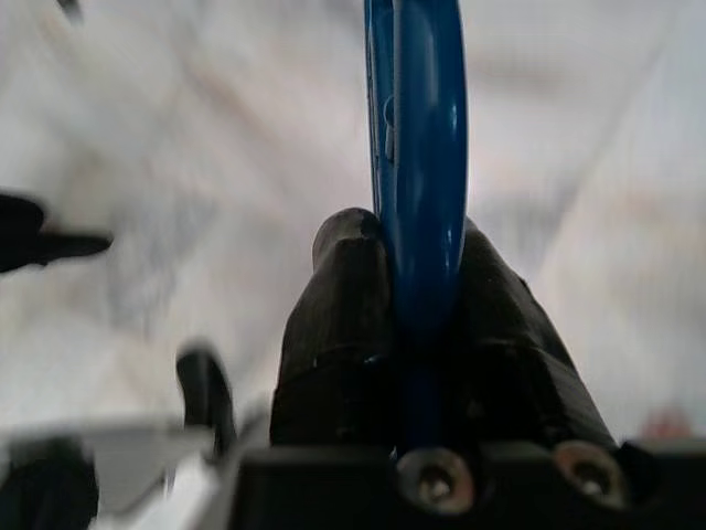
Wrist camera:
Query: Distance of pixel 109,187 from camera < 32 cm? (yes/no)
Result: No
Query: Distance of pixel 295,181 from camera < 30 cm? (yes/no)
Result: No
Query: Distance of pixel 152,218 from camera < 100 cm? (yes/no)
Result: Yes
Query: Distance of pixel 626,137 from camera < 40 cm? (yes/no)
Result: No
Query: Distance of pixel 216,103 from camera < 100 cm? (yes/no)
Result: Yes
Query: Distance of pixel 523,215 from camera < 30 cm? (yes/no)
Result: No
Query: Range to pixel 104,504? Use a full sentence.
Result: In this image, the depth of pixel 104,504 is roughly 38.3 cm.
